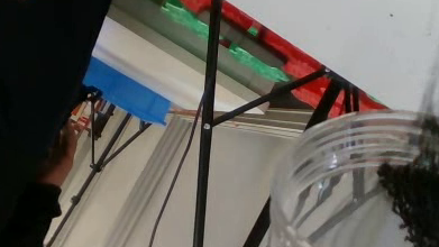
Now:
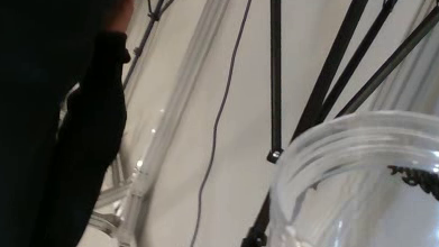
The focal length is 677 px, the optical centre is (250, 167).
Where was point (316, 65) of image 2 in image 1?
[246, 233]
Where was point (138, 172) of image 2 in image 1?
out of view
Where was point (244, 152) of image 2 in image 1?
out of view
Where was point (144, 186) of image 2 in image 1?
out of view
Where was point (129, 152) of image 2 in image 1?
out of view
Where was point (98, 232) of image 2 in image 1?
out of view
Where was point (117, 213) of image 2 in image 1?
out of view
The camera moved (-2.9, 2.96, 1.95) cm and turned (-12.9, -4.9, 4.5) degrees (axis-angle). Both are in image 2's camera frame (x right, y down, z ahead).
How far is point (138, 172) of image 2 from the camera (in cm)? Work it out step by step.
Same point in image 1: out of view, so can't triangulate
Depth ≈ 301.3 cm
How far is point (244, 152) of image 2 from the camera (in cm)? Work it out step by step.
Same point in image 1: out of view, so can't triangulate
Depth ≈ 199.4 cm
